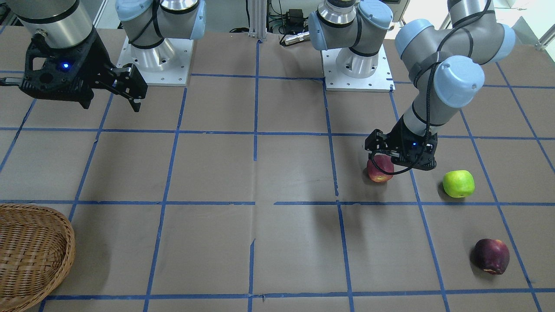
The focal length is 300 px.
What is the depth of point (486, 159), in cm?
95.9
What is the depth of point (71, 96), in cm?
40.4
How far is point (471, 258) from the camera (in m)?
0.80
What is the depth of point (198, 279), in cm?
74.7
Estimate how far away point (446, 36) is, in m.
0.55
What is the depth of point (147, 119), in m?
0.98
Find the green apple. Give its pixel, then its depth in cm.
(456, 183), 84.0 cm
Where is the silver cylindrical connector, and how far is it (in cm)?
(299, 37), 117.6 cm
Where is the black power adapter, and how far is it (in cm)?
(294, 24), 222.4 cm
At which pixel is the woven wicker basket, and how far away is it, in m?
(37, 244), 0.752 m
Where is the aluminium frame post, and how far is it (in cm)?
(257, 26), 114.9 cm
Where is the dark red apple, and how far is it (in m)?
(492, 256), 0.746 m
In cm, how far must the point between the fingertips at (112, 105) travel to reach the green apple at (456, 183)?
86.9
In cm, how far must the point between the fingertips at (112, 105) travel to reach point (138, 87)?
10.0
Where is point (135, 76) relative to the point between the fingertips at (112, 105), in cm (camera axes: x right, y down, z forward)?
7.6, -3.8, -6.8
